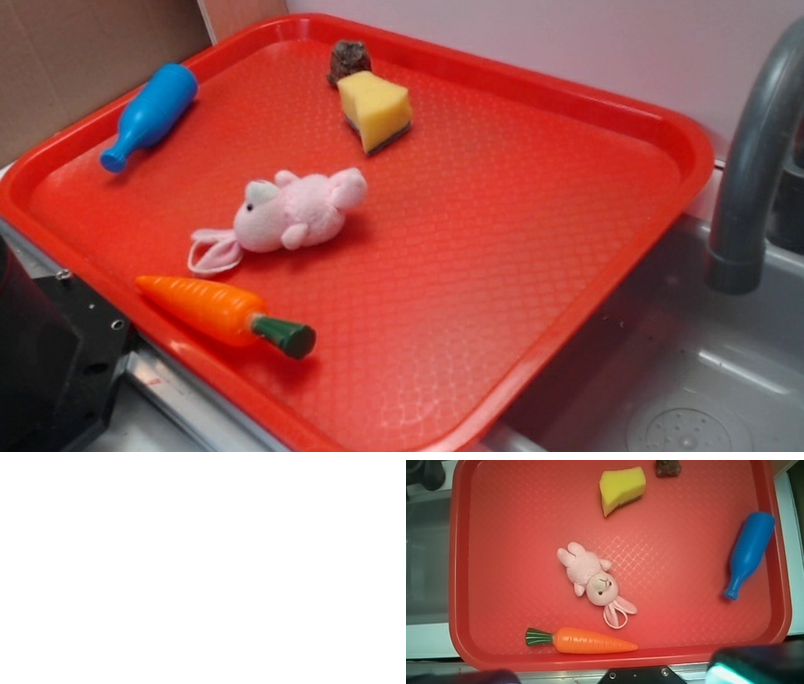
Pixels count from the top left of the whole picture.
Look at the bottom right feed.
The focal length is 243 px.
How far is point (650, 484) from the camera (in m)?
0.340
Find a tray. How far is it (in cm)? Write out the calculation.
Pixel: (617, 658)
Edge pixels: (449, 556), (781, 537)
Span in pixels = sqrt((781 - 449)**2 + (556 - 537)**2) = 333 px
True span ~ 44.5 cm
Distance = focal length * true span / span in pixels = 243 * 44.5 / 333 = 32.5 cm
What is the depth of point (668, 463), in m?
0.325
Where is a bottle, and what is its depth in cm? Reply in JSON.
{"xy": [747, 553], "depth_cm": 30.6}
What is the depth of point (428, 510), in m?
0.341
